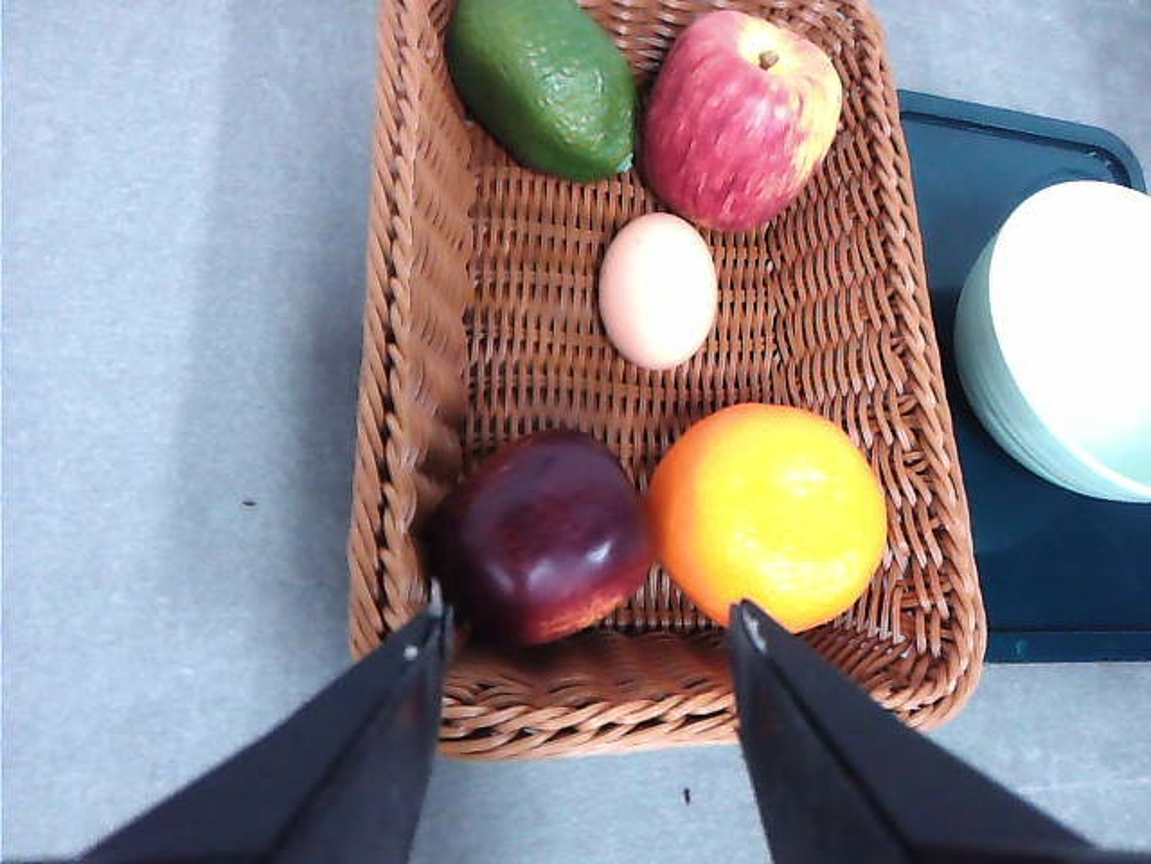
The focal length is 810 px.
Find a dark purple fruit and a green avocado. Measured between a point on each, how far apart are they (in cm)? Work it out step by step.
Dark purple fruit: pixel (538, 535), depth ≈ 22.9 cm
Green avocado: pixel (542, 81), depth ≈ 28.8 cm
Difference in the image plane ≈ 15.2 cm
Depth difference = 28.8 - 22.9 = 5.9 cm
Distance = √(difference in the image plane² + depth difference²) = √(15.2² + 5.9²) = 16.3 cm
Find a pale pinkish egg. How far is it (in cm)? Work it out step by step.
Pixel: (655, 292)
Edge pixels: (650, 213), (665, 369)
Apparent size = √((665 - 650)² + (369 - 213)²) = 157 px
Actual size ≈ 5.8 cm
Distance = focal length × actual size / apparent size = 810 × 5.8 / 157 = 29.9 cm
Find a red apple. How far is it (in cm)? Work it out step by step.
Pixel: (741, 119)
Edge pixels: (655, 83), (817, 164)
Apparent size = √((817 - 655)² + (164 - 83)²) = 181 px
Actual size ≈ 6.7 cm
Distance = focal length × actual size / apparent size = 810 × 6.7 / 181 = 30.0 cm
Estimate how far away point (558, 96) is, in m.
0.290
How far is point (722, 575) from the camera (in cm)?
25.1
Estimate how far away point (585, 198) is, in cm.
33.6
